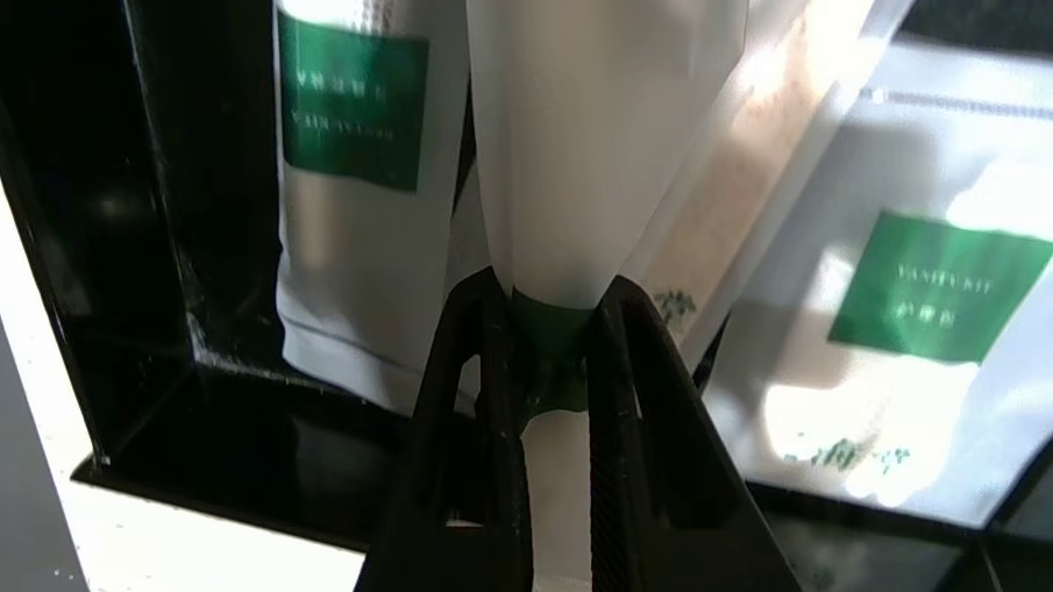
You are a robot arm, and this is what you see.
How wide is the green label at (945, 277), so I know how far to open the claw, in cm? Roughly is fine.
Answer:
3 centimetres wide.
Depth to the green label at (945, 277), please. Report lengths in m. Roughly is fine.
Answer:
0.13 metres.
